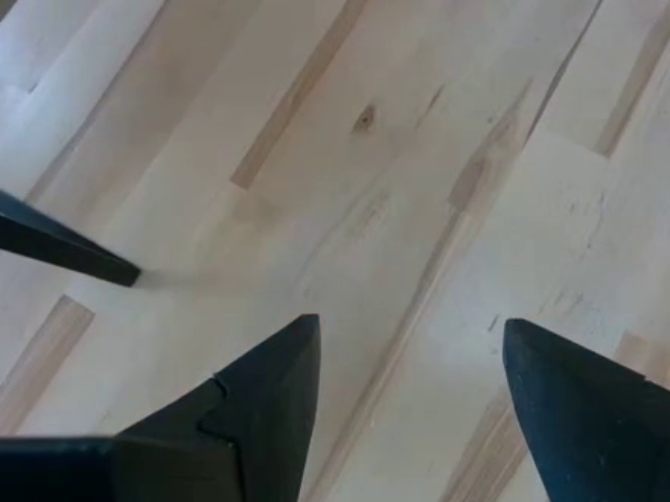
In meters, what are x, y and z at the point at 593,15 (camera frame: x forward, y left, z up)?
(0.272, -0.149, 0.136)

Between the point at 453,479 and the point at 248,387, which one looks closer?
the point at 248,387

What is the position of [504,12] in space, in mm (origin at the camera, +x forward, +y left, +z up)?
(278, -98, 138)

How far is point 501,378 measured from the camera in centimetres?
23.8

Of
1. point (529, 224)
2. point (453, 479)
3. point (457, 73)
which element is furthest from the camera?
point (457, 73)

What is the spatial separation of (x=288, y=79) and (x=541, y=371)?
0.782 ft

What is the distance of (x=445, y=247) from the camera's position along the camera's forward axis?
0.254m

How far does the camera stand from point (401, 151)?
0.267m

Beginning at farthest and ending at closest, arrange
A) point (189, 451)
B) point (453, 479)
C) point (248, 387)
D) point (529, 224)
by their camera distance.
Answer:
point (529, 224)
point (453, 479)
point (248, 387)
point (189, 451)

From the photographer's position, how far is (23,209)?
11.00 inches

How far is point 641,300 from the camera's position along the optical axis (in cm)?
23.8

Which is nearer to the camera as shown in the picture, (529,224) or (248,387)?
(248,387)

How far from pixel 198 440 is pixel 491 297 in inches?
8.28

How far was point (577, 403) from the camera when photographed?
2.87 inches

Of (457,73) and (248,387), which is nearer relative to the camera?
(248,387)

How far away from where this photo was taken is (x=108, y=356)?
0.851ft

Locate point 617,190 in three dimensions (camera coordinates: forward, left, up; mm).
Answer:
(251, -150, 32)

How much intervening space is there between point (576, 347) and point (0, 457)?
85 millimetres

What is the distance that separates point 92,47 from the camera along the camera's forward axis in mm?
298

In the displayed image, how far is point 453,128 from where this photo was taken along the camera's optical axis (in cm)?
26.7

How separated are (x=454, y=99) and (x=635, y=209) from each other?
11.3 cm

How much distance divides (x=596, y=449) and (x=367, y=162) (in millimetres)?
214

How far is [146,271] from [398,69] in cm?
17.7
